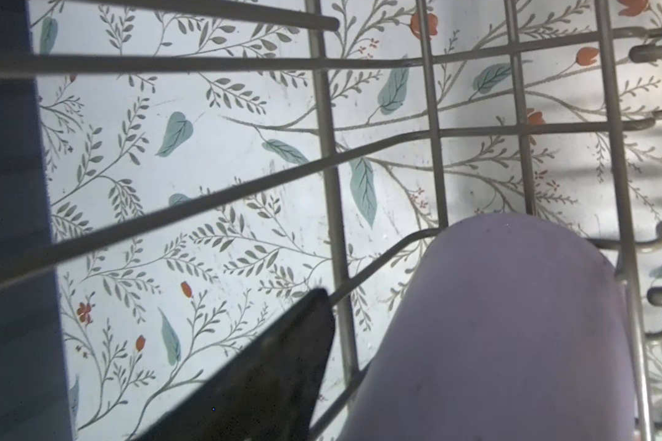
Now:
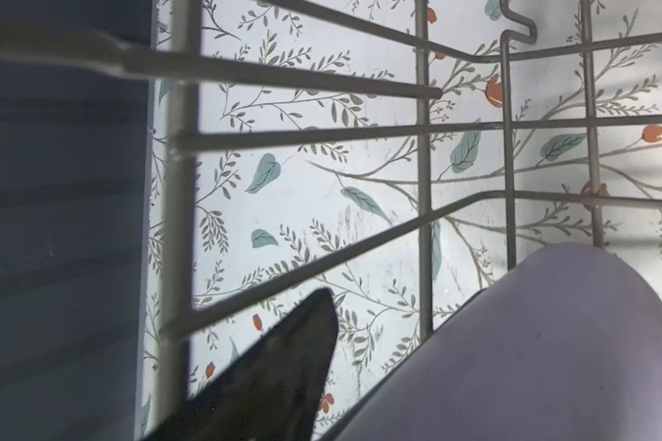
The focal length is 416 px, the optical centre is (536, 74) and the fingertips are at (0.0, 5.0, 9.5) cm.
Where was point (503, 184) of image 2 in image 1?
[429, 121]
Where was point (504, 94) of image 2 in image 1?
[422, 24]
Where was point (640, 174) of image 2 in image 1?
[575, 99]
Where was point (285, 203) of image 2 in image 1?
[202, 163]
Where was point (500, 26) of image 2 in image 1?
out of view
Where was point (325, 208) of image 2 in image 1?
[247, 165]
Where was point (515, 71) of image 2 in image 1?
[439, 1]
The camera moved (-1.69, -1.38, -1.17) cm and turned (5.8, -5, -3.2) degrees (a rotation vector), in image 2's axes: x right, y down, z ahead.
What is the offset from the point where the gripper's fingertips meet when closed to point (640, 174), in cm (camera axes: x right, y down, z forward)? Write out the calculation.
In image 1: (575, 99)
Lens distortion: small
With the camera's turn undone = (575, 99) rotated by (-5.8, 5, 3.2) degrees = (610, 145)
Shift in x = 610 − 640 = -30 px
Pixels from centre = 610 − 536 = 74 px
Depth = (focal length × move right − pixels from centre × move ahead) ÷ shift = (416 × (-1.69) − 74 × (-1.17)) ÷ (-30) = (-703.04 − (-86.58)) ÷ (-30) = -616.46 ÷ (-30) = 20.5 cm
Right of the camera ≈ 5.1 cm
Down from the camera ≈ 4.6 cm
Offset = (right, down, depth) − fingertips = (5.1, 4.6, 20.5) − (0.0, 5.0, 9.5) = (5.1, -0.4, 11.0) cm
Between the fingers? no
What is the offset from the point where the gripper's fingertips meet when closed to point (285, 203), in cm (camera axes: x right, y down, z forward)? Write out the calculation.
In image 1: (202, 163)
Lens distortion: small
With the camera's turn undone = (202, 163) rotated by (-5.8, 5, 3.2) degrees = (246, 184)
Shift in x = 246 − 285 = -39 px
Pixels from centre = 246 − 536 = -290 px
Depth = (focal length × move right − pixels from centre × move ahead) ÷ shift = (416 × (-1.69) − (-290) × (-1.17)) ÷ (-39) = (-703.04 − 339.3) ÷ (-39) = -1042.34 ÷ (-39) = 26.7 cm
Right of the camera ≈ -16.2 cm
Down from the camera ≈ 7.8 cm
Offset = (right, down, depth) − fingertips = (-16.2, 7.8, 26.7) − (0.0, 5.0, 9.5) = (-16.2, 2.8, 17.2) cm
Between the fingers? no
